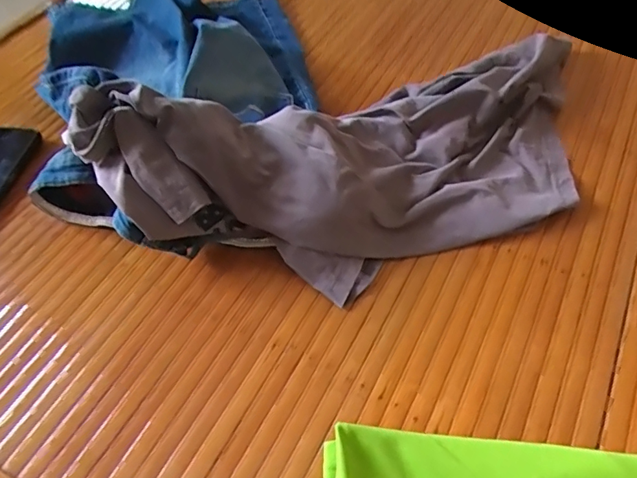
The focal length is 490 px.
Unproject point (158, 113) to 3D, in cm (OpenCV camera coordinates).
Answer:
(-14.2, -11.2, 43.7)

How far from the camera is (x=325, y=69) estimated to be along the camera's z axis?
2.111ft

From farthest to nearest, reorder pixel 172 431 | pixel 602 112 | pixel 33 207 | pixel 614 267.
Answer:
pixel 602 112
pixel 33 207
pixel 614 267
pixel 172 431

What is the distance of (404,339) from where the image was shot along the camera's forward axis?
0.43 m

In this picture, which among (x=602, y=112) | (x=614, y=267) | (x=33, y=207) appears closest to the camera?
(x=614, y=267)

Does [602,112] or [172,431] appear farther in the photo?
[602,112]

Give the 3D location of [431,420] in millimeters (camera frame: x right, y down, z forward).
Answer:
(89, 143, 386)

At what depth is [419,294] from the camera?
0.45 m

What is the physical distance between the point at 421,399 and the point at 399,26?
1.758 feet

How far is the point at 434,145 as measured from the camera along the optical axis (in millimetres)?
532

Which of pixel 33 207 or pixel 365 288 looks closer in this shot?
pixel 365 288

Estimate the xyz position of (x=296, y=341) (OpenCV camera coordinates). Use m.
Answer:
(-0.019, 0.091, 0.434)

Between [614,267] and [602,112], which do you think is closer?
[614,267]

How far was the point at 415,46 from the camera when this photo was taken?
68.0 centimetres

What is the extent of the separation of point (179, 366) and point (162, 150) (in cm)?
19.1

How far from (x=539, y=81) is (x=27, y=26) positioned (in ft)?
2.39

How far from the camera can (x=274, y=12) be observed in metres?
0.73

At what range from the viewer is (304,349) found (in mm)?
429

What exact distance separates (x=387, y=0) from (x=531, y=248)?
0.47 m

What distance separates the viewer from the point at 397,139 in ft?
1.76

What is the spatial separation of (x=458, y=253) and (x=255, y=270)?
20.1cm

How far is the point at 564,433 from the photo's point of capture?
0.37 m

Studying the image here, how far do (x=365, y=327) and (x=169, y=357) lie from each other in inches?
6.90
